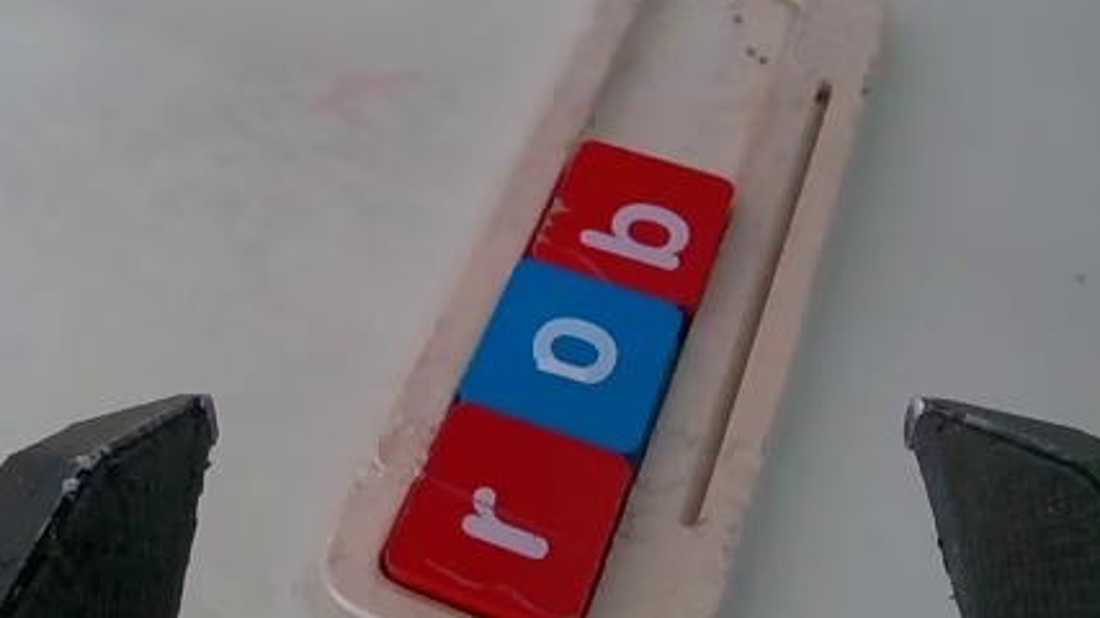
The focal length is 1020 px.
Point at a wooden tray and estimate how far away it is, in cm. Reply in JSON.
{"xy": [725, 68], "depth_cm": 21.8}
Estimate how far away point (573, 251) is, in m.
0.182
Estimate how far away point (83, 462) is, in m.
0.075
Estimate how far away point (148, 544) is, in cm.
8.3
